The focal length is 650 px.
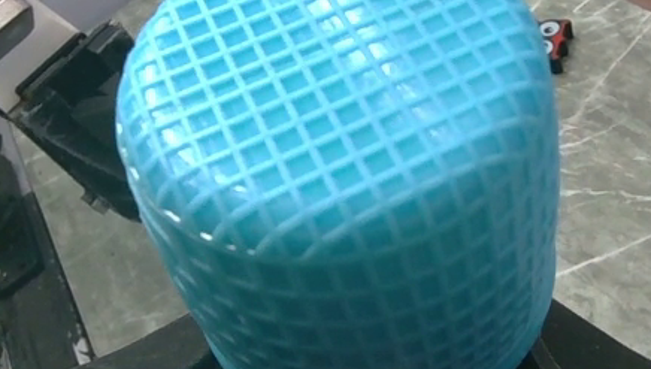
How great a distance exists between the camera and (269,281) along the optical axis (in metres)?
0.062

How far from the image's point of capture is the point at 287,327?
66 mm

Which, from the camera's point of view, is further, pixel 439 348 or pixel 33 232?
pixel 33 232

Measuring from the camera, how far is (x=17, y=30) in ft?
1.152

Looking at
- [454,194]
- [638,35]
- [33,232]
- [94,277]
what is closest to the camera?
[454,194]

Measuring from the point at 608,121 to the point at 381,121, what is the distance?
0.471 meters

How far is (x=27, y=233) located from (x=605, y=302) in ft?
1.758

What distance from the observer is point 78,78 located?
372 mm

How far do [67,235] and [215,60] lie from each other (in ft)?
2.073

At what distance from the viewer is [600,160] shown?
0.461 meters

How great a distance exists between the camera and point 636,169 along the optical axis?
0.444 meters

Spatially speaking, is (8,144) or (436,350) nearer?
(436,350)

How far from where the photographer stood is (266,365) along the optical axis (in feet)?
0.241

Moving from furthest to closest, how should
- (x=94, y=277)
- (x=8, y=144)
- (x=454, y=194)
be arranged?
(x=8, y=144), (x=94, y=277), (x=454, y=194)

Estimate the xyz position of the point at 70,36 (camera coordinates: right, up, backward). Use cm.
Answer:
(-13.8, 8.2, -37.9)

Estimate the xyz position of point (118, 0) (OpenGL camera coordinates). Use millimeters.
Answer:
(-276, 250, -924)

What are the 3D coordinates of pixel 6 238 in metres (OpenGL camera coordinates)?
(-0.302, -0.051, -0.672)

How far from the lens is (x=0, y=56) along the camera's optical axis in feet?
1.166

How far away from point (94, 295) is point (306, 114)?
0.573 m

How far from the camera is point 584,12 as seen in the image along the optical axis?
0.557 m

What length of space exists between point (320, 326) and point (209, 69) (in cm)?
2.8

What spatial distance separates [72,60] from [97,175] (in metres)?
0.066
